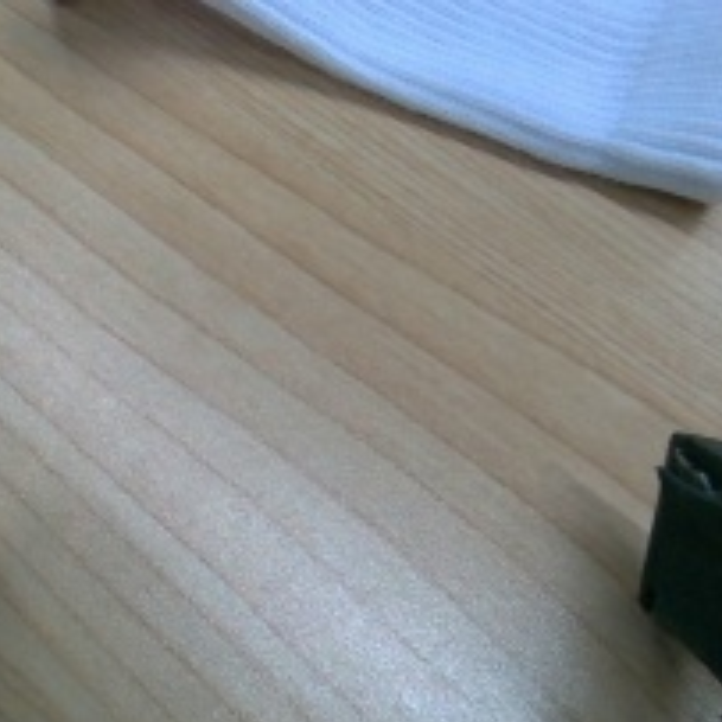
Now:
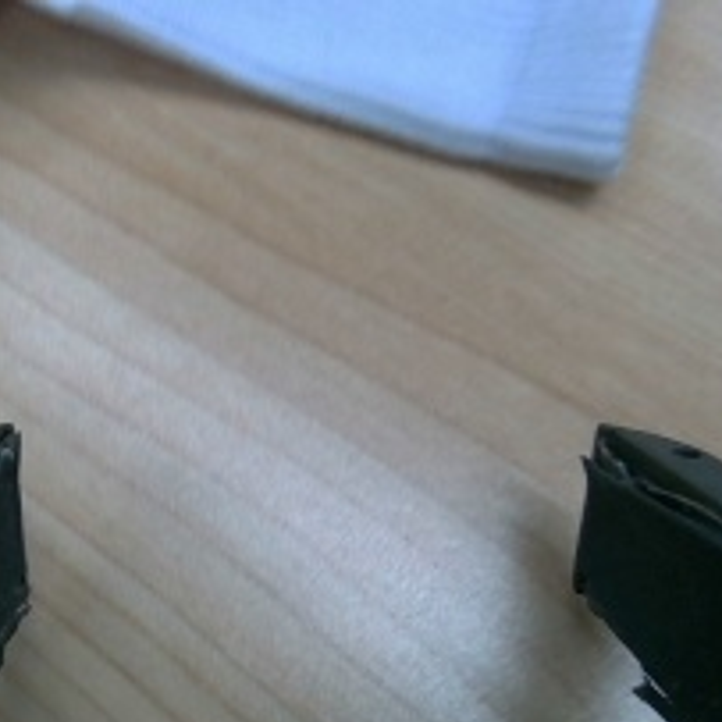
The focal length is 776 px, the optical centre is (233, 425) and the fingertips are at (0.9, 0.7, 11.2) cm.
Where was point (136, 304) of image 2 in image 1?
[219, 278]
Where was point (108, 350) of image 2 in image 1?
[189, 321]
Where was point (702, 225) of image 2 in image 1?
out of view
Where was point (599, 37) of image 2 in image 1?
[718, 60]
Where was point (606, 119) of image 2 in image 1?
out of view
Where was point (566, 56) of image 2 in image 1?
[683, 76]
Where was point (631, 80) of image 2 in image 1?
out of view
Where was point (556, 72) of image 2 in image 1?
[674, 90]
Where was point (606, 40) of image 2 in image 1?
out of view
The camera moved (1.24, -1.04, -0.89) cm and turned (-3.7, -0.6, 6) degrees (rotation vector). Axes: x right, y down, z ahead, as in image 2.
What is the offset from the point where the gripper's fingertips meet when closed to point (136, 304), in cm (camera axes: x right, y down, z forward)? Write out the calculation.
In image 1: (219, 278)
Lens distortion: small
Without the rotation = (219, 278) rotated by (3.7, 0.6, -6) degrees = (209, 227)
Shift in y = 227 − 304 = -77 px
Pixels from centre = 227 − 425 = -198 px
Depth = (focal length × move down − pixels from centre × move ahead) ÷ shift = (776 × (-1.04) − (-198) × (-0.89)) ÷ (-77) = (-807.04 − 176.22) ÷ (-77) = -983.26 ÷ (-77) = 12.8 cm
Right of the camera = (x − centre x) × depth ÷ focal length = (136 − 233) × 12.8 ÷ 776 = -1.6 cm
Down from the camera = (y − centre y) × depth ÷ focal length = (304 − 425) × 12.8 ÷ 776 = -2.0 cm
From the fingertips = (right, down, depth) − fingertips = (-1.6, -2.0, 12.8) − (0.9, 0.7, 11.2) = (-2.5, -2.7, 1.6) cm
Would closing now pinch that exact spot? no
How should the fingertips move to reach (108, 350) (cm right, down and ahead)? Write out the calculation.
In image 1: (189, 321)
Lens distortion: small
Without the rotation = (189, 321) rotated by (3.7, 0.6, -6) degrees = (183, 274)
Shift in y = 274 − 350 = -76 px
Pixels from centre = 274 − 425 = -151 px
Depth = (focal length × move down − pixels from centre × move ahead) ÷ shift = (776 × (-1.04) − (-151) × (-0.89)) ÷ (-76) = (-807.04 − 134.39) ÷ (-76) = -941.43 ÷ (-76) = 12.4 cm
Right of the camera = (x − centre x) × depth ÷ focal length = (108 − 233) × 12.4 ÷ 776 = -2.0 cm
Down from the camera = (y − centre y) × depth ÷ focal length = (350 − 425) × 12.4 ÷ 776 = -1.2 cm
From the fingertips = (right, down, depth) − fingertips = (-2.0, -1.2, 12.4) − (0.9, 0.7, 11.2) = (-2.9, -1.9, 1.2) cm
Would closing now pinch that exact spot? no
